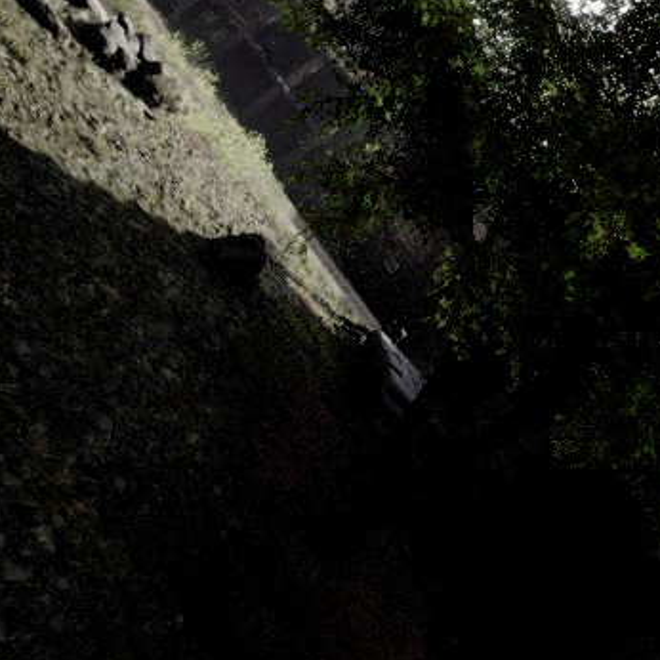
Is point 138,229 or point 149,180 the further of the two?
point 149,180

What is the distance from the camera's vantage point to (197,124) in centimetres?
1637

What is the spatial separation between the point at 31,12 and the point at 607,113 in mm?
10392

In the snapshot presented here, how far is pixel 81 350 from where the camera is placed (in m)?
6.87

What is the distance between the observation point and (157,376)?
7.75 meters

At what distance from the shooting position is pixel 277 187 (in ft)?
71.6

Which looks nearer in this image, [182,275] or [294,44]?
[182,275]

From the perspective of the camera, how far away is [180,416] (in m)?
7.67

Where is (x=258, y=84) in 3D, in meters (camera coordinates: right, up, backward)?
(-2.90, 10.31, -25.98)

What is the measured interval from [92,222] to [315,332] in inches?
268

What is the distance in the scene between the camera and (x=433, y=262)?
27704mm

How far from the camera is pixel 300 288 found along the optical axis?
1597 centimetres

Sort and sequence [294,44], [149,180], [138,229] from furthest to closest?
[294,44] > [149,180] > [138,229]

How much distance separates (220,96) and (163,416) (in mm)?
18379

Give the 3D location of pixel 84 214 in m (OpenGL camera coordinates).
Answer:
(-3.31, 1.59, -8.69)

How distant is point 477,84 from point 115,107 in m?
8.86

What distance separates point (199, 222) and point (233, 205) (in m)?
3.29

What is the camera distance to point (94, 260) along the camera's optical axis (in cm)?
820

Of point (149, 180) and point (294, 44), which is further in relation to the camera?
point (294, 44)

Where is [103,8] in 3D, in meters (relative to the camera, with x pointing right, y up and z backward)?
(-4.52, 6.52, -12.83)

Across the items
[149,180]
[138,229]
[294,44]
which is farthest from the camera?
[294,44]

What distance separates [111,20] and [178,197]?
3.85 metres

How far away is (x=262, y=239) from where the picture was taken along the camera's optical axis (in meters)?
12.0
